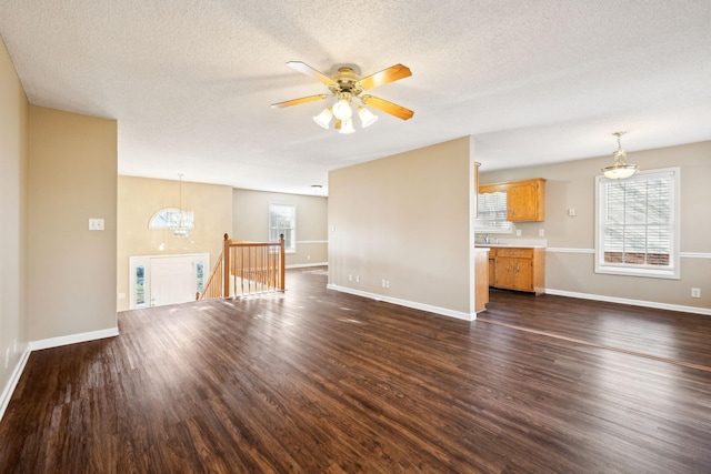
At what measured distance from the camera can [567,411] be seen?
6.87ft

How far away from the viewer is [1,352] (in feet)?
6.95

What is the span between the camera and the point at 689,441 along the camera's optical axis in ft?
5.91

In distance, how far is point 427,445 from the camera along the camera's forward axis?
1762 millimetres

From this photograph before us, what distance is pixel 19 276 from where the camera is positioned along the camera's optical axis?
2.72m

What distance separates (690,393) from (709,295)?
334 cm

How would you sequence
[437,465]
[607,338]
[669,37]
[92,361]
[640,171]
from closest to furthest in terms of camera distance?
[437,465] < [669,37] < [92,361] < [607,338] < [640,171]

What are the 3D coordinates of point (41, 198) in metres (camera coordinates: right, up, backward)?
(-3.23, 0.40, -3.21)

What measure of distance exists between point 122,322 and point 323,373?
10.4 ft

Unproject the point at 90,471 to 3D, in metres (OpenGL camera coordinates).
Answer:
(-1.33, -1.18, -1.57)

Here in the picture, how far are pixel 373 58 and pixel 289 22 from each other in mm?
666

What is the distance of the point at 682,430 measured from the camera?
1896 millimetres

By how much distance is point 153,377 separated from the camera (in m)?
2.58

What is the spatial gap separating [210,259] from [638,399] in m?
8.65

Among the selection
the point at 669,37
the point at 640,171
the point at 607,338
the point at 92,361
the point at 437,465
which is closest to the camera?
the point at 437,465

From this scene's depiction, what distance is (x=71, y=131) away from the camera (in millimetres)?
3385

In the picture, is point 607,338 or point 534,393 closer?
point 534,393

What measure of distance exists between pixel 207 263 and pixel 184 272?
567 millimetres

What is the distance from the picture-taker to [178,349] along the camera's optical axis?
3211 mm

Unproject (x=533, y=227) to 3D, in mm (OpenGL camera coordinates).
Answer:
(3535, 198, -6191)

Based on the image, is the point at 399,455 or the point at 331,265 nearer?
the point at 399,455

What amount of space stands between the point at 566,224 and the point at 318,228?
7.40 m

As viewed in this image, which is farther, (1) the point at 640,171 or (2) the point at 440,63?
(1) the point at 640,171
